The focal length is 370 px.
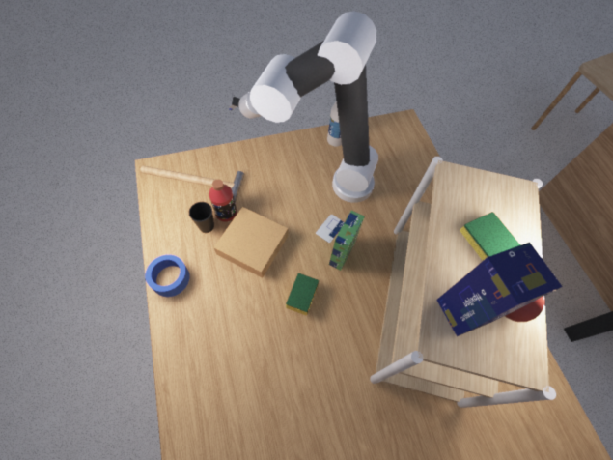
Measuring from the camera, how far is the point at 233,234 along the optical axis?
105.1cm

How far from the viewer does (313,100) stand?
2.35 m

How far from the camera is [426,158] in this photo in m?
1.28

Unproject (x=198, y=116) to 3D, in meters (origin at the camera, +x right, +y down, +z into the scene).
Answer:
(-0.662, -0.694, 2.245)

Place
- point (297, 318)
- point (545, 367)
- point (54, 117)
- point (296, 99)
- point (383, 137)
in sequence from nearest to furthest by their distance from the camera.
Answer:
point (545, 367)
point (296, 99)
point (297, 318)
point (383, 137)
point (54, 117)

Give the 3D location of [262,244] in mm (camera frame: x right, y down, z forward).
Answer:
(-126, 40, 1041)

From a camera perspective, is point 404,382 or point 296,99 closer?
point 296,99

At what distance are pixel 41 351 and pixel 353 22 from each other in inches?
69.40

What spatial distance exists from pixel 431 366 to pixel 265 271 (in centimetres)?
49.5

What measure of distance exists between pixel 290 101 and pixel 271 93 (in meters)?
0.04

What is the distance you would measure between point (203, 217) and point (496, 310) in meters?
0.84

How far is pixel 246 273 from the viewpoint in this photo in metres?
1.05

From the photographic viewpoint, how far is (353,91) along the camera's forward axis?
84.9cm

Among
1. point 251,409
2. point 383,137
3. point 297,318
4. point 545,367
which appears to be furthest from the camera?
point 383,137

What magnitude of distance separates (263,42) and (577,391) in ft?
8.89

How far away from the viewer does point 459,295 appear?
593 millimetres

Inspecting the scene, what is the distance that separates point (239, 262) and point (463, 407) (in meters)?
0.67

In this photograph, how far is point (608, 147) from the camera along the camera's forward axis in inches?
63.43

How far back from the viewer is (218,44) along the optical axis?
2562 millimetres

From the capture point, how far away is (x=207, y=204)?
3.451 ft

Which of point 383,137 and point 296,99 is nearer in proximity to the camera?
point 296,99

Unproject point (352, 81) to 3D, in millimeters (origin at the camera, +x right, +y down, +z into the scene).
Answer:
(101, -323, 802)

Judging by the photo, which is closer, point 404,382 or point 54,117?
point 404,382
